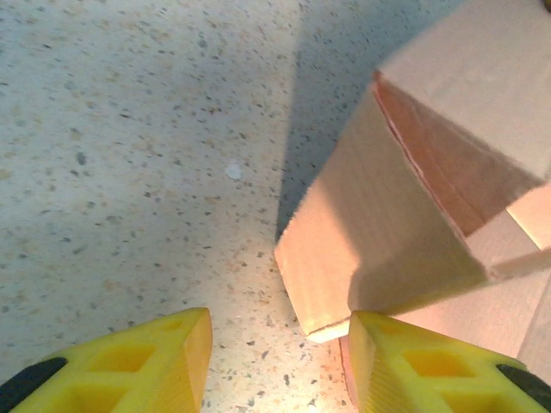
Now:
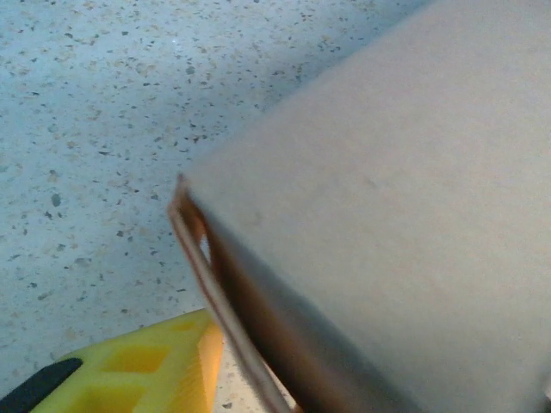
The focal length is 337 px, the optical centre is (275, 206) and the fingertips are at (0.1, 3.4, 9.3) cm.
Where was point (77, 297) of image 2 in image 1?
[112, 252]
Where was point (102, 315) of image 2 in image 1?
[137, 268]
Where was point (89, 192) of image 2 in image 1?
[114, 153]
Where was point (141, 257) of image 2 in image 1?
[169, 217]
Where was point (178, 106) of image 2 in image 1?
[194, 77]
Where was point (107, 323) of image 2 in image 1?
[141, 275]
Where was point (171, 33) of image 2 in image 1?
[182, 3]
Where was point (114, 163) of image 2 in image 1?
[136, 127]
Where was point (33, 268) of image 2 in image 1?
[64, 223]
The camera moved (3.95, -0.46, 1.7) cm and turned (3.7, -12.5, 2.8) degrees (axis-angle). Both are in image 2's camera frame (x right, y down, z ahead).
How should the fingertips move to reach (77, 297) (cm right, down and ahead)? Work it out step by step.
Match in image 1: (112, 252)
Lens distortion: small
With the camera's turn undone = (112, 252) rotated by (-3.7, 12.5, -2.8) degrees = (197, 276)
Parallax in x = 197 − 77 = 120 px
Pixels from centre = 197 − 275 = -78 px
Depth = (focal length × move right − pixels from centre × move ahead) ÷ parallax = (337 × 3.95 − (-78) × 1.7) ÷ 120 = (1331.15 − (-132.6)) ÷ 120 = 1463.75 ÷ 120 = 12.2 cm
Right of the camera ≈ -7.3 cm
Down from the camera ≈ 3.4 cm
Offset = (right, down, depth) − fingertips = (-7.3, 3.4, 12.2) − (0.1, 3.4, 9.3) = (-7.4, 0.0, 2.9) cm
Would closing now pinch that exact spot? no
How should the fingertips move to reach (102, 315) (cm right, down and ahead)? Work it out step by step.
Match in image 1: (137, 268)
Lens distortion: small
With the camera's turn undone = (137, 268) rotated by (-3.7, 12.5, -2.8) degrees = (219, 291)
Parallax in x = 219 − 102 = 117 px
Pixels from centre = 219 − 275 = -56 px
Depth = (focal length × move right − pixels from centre × move ahead) ÷ parallax = (337 × 3.95 − (-56) × 1.7) ÷ 117 = (1331.15 − (-95.2)) ÷ 117 = 1426.35 ÷ 117 = 12.2 cm
Right of the camera = (x − centre x) × depth ÷ focal length = (102 − 275) × 12.2 ÷ 337 = -6.3 cm
Down from the camera = (y − centre y) × depth ÷ focal length = (315 − 206) × 12.2 ÷ 337 = 3.9 cm
Offset = (right, down, depth) − fingertips = (-6.3, 3.9, 12.2) − (0.1, 3.4, 9.3) = (-6.4, 0.5, 2.9) cm
Would closing now pinch that exact spot? no
